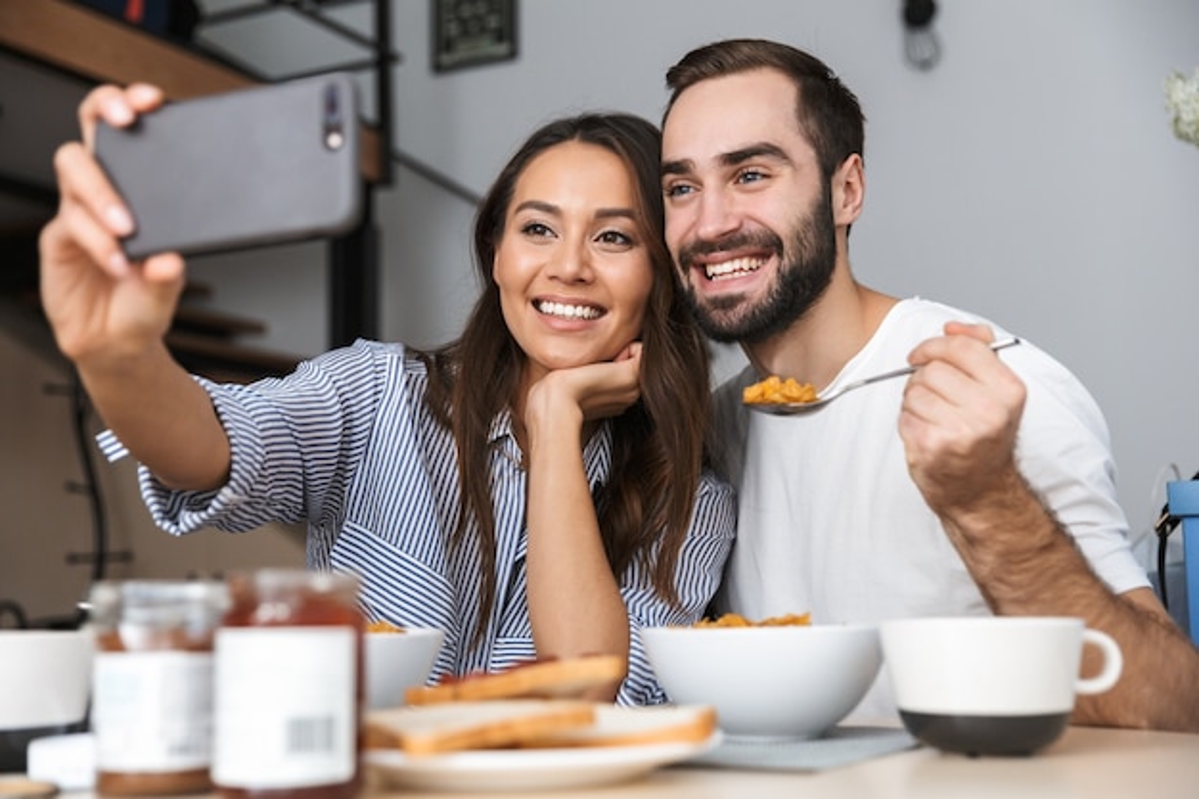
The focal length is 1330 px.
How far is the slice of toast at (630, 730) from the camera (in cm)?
74.2
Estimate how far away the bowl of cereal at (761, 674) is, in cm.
89.8
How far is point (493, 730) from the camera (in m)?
0.714
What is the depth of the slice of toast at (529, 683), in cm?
77.1
